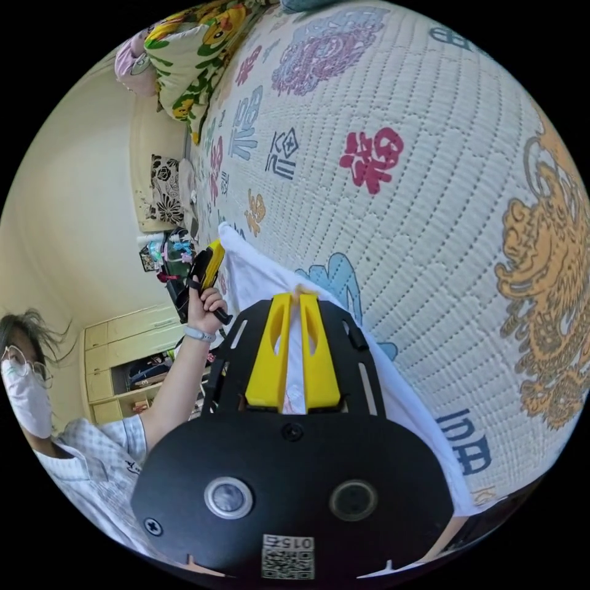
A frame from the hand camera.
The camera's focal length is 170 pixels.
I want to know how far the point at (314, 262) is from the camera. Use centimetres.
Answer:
The range from the camera to the point at (314, 262) is 15.7 cm.
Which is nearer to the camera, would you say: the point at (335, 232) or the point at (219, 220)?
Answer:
Depth-wise, of the point at (335, 232) and the point at (219, 220), the nearer is the point at (335, 232).
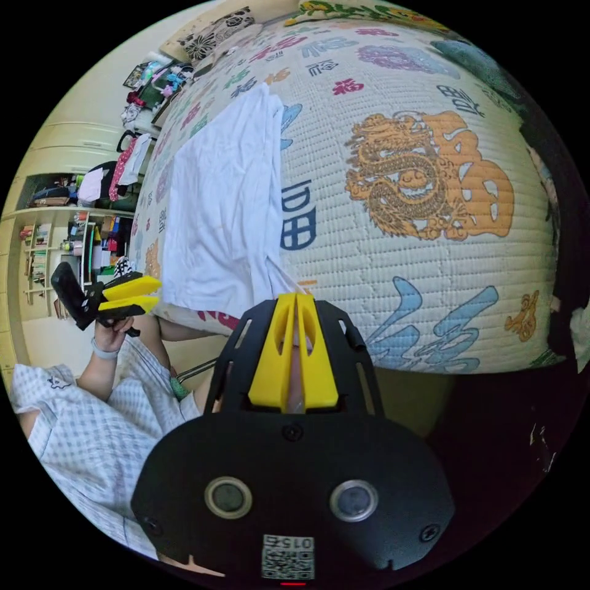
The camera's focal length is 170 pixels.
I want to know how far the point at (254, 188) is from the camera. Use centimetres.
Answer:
The range from the camera to the point at (254, 188) is 19.3 cm.
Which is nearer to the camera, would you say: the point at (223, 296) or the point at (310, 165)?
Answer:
Depth-wise, of the point at (223, 296) and the point at (310, 165), the nearer is the point at (310, 165).
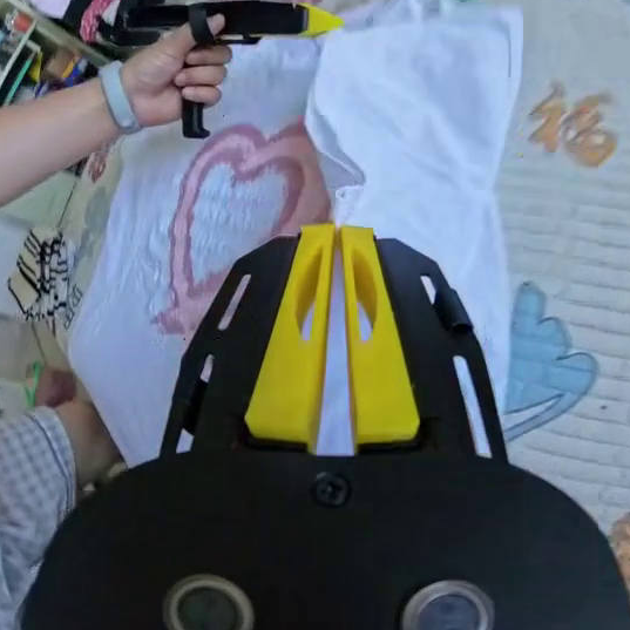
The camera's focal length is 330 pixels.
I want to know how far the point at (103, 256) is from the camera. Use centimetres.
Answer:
The range from the camera to the point at (103, 256) is 49.3 cm.
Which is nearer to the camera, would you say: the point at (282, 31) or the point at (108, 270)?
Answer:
Depth-wise, of the point at (282, 31) and the point at (108, 270), the nearer is the point at (282, 31).
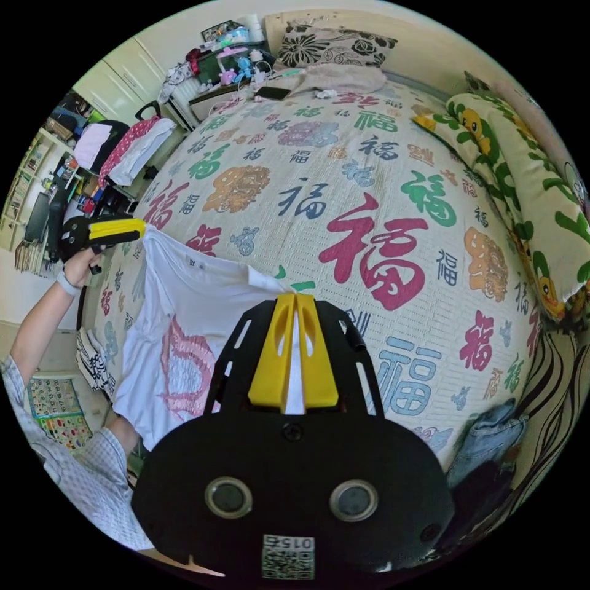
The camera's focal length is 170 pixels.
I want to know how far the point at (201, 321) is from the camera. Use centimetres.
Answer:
The range from the camera to the point at (201, 321) is 33.7 cm.
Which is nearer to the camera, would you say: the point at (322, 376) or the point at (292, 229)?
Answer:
Depth-wise, of the point at (322, 376) and the point at (292, 229), the nearer is the point at (322, 376).
